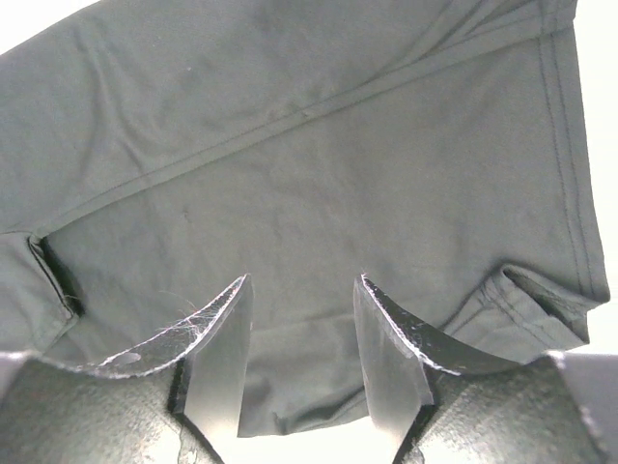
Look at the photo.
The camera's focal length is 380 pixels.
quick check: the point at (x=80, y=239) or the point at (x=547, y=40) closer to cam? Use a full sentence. Of the point at (x=80, y=239) and the point at (x=547, y=40), nearest the camera position is the point at (x=547, y=40).
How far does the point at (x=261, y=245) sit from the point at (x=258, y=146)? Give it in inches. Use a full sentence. The estimated distance from the point at (x=261, y=245) to the point at (x=258, y=146) is 2.6 inches.
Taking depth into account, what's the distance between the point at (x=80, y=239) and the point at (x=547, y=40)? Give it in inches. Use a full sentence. Between the point at (x=80, y=239) and the point at (x=547, y=40), the distance is 13.0 inches.
